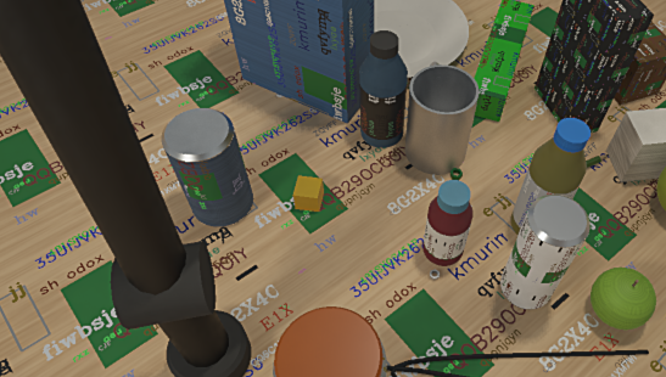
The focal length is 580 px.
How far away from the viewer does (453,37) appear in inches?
30.89

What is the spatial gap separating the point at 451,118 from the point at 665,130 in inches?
9.60

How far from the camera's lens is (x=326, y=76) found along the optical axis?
67.2cm

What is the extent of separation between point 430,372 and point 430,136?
24.3 centimetres

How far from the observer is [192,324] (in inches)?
17.71

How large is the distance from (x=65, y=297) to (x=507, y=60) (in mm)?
562

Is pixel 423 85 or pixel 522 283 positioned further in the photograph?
pixel 423 85

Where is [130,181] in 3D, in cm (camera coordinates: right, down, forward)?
(-11.1, -0.4, 33.8)

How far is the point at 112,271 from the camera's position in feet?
1.346

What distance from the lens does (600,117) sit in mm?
669

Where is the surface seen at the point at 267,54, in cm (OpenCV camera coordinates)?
(-7.6, -16.0, 70.3)

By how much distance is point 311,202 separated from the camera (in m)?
0.634

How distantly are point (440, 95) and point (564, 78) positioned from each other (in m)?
0.154

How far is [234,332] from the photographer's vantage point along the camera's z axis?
21.05 inches

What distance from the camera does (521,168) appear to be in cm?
66.7
